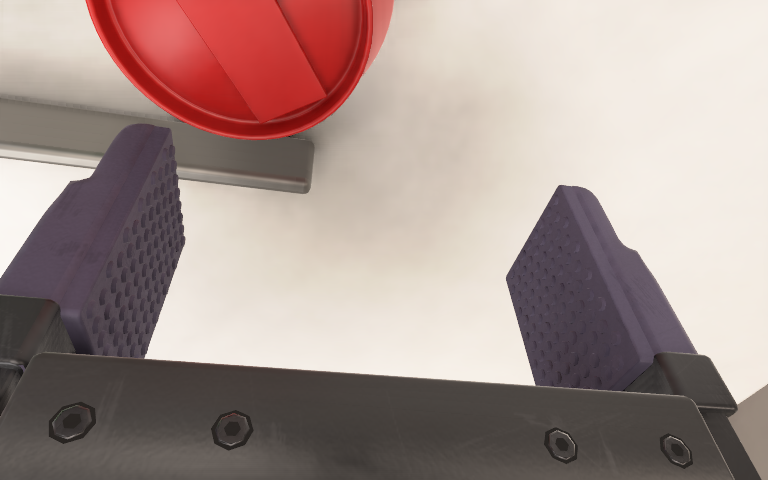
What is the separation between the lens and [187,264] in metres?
0.259

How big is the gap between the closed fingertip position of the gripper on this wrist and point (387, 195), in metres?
0.101

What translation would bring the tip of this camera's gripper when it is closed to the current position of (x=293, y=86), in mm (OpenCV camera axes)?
(-11, -20, -46)

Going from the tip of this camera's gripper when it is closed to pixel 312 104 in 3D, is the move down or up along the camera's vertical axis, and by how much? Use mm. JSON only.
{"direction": "up", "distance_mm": 18}

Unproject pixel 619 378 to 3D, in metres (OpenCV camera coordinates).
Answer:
(0.046, 0.027, 0.095)

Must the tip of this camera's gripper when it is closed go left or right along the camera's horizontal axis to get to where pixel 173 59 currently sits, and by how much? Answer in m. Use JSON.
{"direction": "left", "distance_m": 0.030}

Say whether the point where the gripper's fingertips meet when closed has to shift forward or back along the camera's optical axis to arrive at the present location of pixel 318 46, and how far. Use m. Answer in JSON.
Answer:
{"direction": "back", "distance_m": 0.049}

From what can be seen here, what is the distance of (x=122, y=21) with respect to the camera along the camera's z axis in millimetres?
78

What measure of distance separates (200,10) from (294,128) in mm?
24

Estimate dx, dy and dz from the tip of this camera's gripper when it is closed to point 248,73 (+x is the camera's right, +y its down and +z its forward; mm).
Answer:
(-18, -21, -48)

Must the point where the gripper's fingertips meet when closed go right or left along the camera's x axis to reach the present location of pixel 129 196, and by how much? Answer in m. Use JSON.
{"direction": "left", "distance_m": 0.043}

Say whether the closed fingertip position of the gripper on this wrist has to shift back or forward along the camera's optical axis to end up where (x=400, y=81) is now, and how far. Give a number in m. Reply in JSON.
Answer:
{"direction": "forward", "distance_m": 0.059}

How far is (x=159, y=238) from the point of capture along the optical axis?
0.355 ft

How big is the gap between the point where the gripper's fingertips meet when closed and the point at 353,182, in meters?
0.096

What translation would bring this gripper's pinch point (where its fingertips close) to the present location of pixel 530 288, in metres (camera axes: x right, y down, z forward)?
(0.046, 0.020, 0.003)

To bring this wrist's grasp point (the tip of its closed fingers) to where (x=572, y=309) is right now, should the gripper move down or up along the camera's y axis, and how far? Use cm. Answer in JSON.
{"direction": "down", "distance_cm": 2.3}

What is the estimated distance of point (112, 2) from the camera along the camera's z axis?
0.249ft

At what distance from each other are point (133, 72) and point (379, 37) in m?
0.042

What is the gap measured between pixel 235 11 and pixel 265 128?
0.021m

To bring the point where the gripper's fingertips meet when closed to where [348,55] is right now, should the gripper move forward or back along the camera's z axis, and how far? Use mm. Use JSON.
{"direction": "back", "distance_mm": 48}
